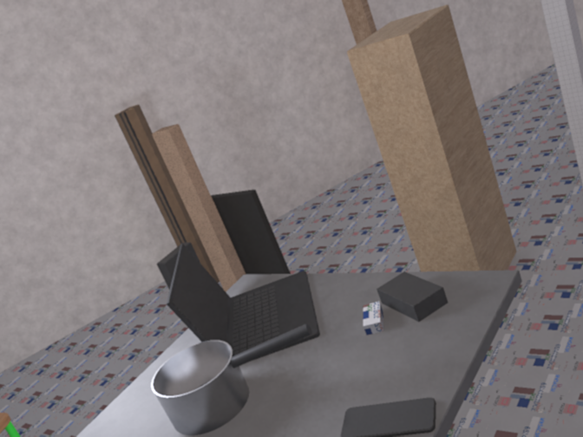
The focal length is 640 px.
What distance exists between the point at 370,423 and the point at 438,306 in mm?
330

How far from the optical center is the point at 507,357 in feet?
7.376

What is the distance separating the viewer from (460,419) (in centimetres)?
206.5

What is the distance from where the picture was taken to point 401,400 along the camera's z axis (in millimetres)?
1089

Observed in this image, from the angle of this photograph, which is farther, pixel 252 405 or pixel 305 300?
pixel 305 300

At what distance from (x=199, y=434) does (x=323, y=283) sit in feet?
1.679

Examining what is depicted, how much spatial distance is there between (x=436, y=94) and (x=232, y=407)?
1.517 metres

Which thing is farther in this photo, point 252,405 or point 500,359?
point 500,359

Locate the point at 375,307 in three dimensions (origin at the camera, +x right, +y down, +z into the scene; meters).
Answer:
(0.173, 0.184, 1.338)

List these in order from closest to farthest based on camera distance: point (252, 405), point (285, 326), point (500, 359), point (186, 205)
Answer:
1. point (252, 405)
2. point (285, 326)
3. point (500, 359)
4. point (186, 205)

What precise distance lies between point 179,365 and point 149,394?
5.43 inches

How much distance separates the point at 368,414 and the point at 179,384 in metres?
0.432

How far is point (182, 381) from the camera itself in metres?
1.321

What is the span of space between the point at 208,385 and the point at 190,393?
1.39 inches

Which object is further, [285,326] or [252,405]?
[285,326]

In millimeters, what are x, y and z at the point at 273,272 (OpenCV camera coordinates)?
(-75, 229, 2708)

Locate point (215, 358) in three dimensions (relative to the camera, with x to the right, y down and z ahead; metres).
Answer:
(-0.157, 0.290, 1.324)

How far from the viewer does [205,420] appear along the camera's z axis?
3.889 ft

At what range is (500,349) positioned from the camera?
2300mm

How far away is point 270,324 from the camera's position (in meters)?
1.453

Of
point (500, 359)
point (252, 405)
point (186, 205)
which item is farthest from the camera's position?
point (186, 205)

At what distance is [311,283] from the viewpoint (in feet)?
5.224

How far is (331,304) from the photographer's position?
1.461m
